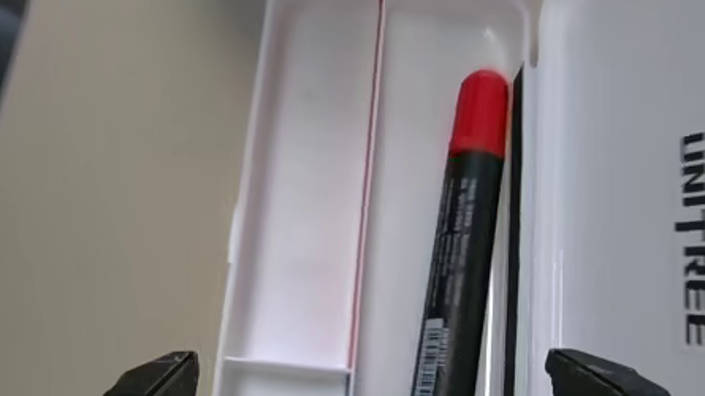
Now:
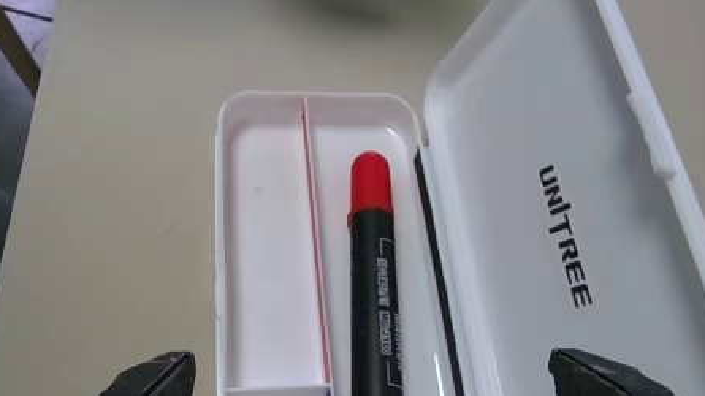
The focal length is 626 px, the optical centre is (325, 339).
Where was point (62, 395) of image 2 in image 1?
[41, 324]
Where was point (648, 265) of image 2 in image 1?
out of view
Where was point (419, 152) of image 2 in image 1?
[521, 73]
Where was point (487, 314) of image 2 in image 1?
[564, 309]
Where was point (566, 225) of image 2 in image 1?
[701, 225]
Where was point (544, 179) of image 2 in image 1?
[686, 151]
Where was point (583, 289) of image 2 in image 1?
[703, 321]
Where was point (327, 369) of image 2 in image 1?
[351, 348]
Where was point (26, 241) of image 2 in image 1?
[20, 126]
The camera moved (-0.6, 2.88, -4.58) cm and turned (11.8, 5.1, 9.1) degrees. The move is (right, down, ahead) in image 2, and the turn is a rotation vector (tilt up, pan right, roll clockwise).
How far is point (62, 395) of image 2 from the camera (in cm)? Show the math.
Same point in image 1: (41, 324)
Lens distortion: small
With the camera's turn undone = (41, 324) rotated by (-11.8, -5.1, -9.1) degrees = (-25, 510)
Shift in y = 510 - 395 = 115 px
Pixels from centre = 510 - 339 = 171 px
Depth = (focal length · move down - pixels from centre · move ahead) / shift = (626 · 2.88 - 171 · (-4.58)) / 115 = (1802.88 - (-783.18)) / 115 = 2586.06 / 115 = 22.5 cm
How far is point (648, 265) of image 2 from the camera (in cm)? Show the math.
Same point in image 1: out of view, so can't triangulate
Depth by eye ≈ 17.0 cm
